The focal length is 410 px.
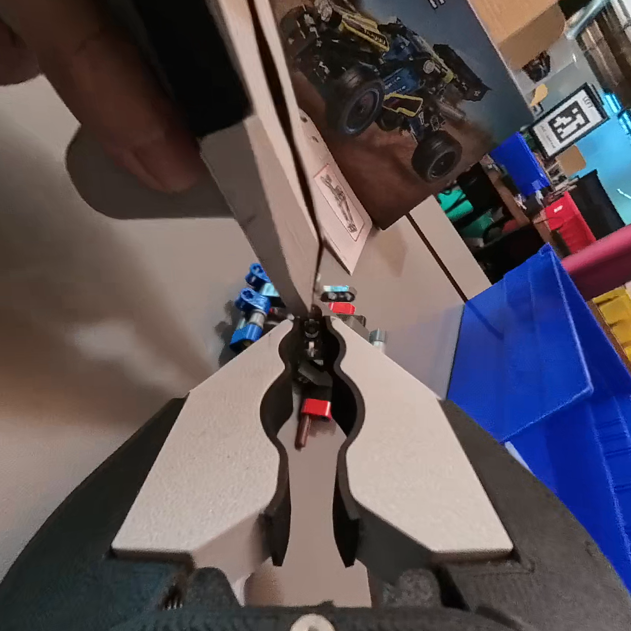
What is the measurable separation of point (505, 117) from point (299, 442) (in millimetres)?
287

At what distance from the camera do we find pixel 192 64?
8.5cm

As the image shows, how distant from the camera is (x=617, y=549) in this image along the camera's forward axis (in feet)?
1.048

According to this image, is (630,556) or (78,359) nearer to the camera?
(78,359)

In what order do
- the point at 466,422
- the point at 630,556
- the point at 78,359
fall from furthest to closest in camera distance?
the point at 630,556 → the point at 78,359 → the point at 466,422

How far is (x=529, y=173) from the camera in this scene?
1653mm

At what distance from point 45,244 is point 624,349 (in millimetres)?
2019

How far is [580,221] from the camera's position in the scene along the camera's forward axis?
1.552 metres

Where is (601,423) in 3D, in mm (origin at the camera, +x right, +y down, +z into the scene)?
(321, 124, 447)

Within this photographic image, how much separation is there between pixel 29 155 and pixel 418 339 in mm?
280

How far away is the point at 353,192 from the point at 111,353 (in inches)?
11.24

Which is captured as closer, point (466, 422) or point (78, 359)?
point (466, 422)

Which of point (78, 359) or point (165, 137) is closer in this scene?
point (165, 137)

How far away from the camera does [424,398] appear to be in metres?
0.093

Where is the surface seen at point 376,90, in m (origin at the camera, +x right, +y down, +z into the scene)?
(0.047, -0.169, 0.334)

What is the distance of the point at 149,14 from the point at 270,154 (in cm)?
3.3

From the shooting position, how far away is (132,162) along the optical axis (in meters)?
0.101

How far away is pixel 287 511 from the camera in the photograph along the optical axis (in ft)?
0.245

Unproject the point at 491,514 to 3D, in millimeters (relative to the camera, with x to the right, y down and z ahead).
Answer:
(30, 34, 66)

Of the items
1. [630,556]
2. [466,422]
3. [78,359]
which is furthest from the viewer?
[630,556]

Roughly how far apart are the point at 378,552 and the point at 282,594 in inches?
3.99

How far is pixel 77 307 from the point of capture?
14.3cm

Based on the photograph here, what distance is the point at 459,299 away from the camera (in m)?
0.485
